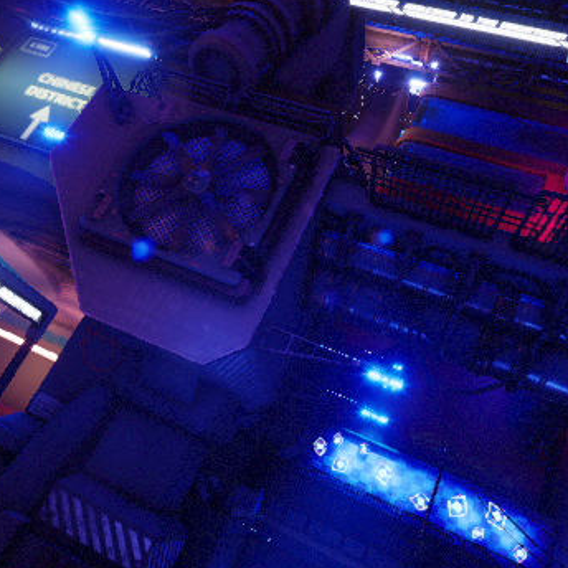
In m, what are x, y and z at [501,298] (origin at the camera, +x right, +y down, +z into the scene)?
(5.14, 0.27, 12.62)

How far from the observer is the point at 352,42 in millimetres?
25576

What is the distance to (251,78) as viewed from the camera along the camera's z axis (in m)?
18.0

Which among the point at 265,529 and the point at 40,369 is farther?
the point at 40,369

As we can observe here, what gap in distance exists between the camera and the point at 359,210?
1281cm

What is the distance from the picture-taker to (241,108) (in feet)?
67.1

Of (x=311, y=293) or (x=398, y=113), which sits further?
(x=398, y=113)

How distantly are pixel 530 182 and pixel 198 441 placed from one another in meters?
31.0

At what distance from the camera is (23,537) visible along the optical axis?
1236 centimetres

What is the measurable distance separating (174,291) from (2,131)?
535 inches

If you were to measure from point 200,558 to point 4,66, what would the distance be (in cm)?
2063

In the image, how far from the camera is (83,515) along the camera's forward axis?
12.9 meters

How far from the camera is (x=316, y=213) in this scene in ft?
42.6

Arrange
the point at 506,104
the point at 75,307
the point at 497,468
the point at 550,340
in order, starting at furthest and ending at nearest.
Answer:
the point at 75,307 → the point at 506,104 → the point at 497,468 → the point at 550,340

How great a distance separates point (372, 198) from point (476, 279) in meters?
3.07

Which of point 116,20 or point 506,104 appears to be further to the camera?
point 506,104

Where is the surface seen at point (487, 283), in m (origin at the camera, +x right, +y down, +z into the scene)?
(4.98, -0.08, 13.01)

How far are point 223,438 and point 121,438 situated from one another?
9.34ft

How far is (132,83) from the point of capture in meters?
14.9

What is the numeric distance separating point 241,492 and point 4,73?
19.4 m

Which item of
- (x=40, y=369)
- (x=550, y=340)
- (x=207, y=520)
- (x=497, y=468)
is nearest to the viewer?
(x=550, y=340)

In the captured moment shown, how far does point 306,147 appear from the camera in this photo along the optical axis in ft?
39.8

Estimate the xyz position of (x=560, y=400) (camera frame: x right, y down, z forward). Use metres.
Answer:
(6.83, 2.81, 13.39)
